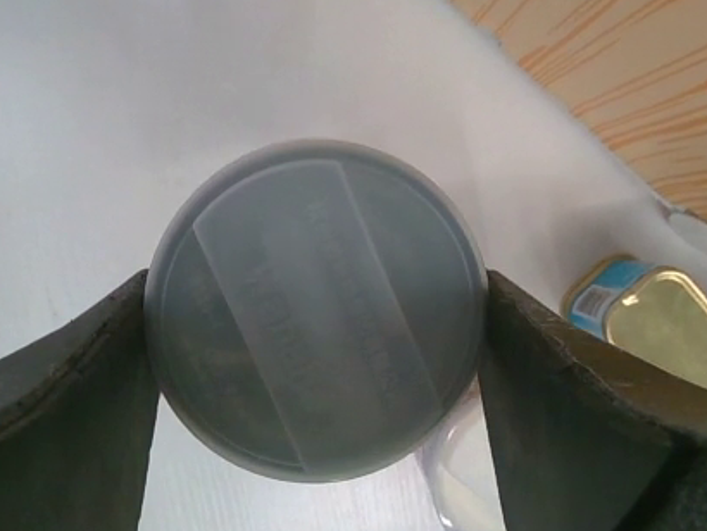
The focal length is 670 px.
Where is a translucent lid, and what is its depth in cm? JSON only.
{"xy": [316, 287], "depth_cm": 12.5}
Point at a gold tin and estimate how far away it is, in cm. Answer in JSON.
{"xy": [642, 307], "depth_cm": 31.5}
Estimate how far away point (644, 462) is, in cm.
6.6
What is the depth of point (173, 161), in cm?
35.7
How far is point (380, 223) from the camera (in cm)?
12.7
